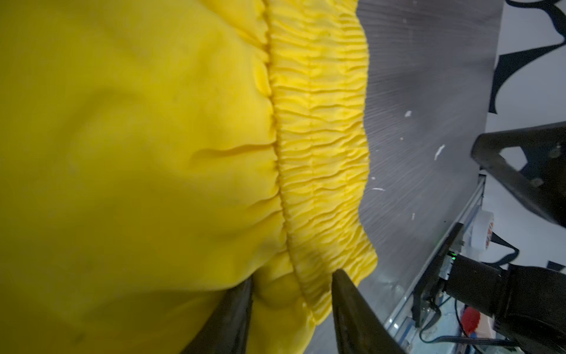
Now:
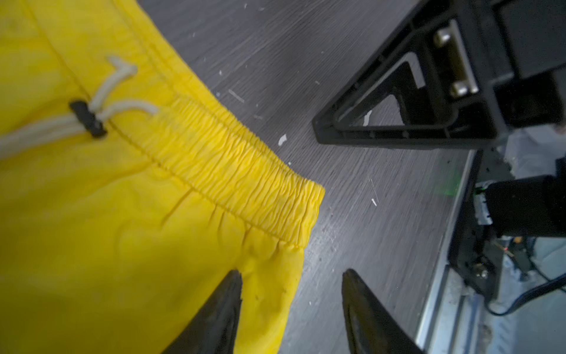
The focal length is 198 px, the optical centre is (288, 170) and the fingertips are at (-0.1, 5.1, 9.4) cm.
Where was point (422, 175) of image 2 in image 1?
[432, 218]
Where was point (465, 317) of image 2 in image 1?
[404, 331]
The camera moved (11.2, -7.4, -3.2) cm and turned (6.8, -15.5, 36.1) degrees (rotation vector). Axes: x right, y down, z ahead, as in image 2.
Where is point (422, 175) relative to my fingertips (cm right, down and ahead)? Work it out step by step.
In image 1: (432, 218)
Lens distortion: small
Without the rotation = (432, 218) rotated by (-6.8, 15.5, -36.1) degrees = (546, 115)
Parallax in x = 546 - 422 = 124 px
Pixels from centre = 546 - 288 = 258 px
Depth = (focal length × move right - pixels from centre × move ahead) / parallax = (198 × 11.2 - 258 × (-3.2)) / 124 = (2217.6 - (-825.6)) / 124 = 3043.2 / 124 = 24.5 cm
Right of the camera = (x - centre x) × depth / focal length = (422 - 288) × 24.5 / 198 = 16.6 cm
Down from the camera = (y - centre y) × depth / focal length = (175 - 170) × 24.5 / 198 = 0.6 cm
Offset = (right, down, depth) - fingertips = (16.6, 0.6, 24.5) - (-0.1, 5.1, 9.4) = (16.7, -4.5, 15.1) cm
Would the fingertips close on that exact spot? no
